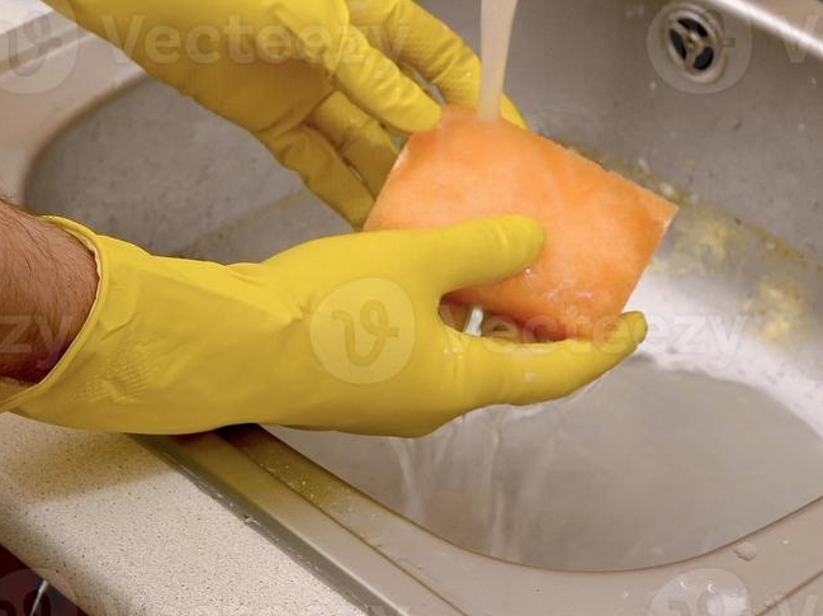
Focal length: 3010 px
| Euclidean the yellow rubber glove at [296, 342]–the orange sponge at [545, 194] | 133 mm |
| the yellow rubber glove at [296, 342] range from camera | 1045 mm |
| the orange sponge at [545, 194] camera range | 1131 mm |
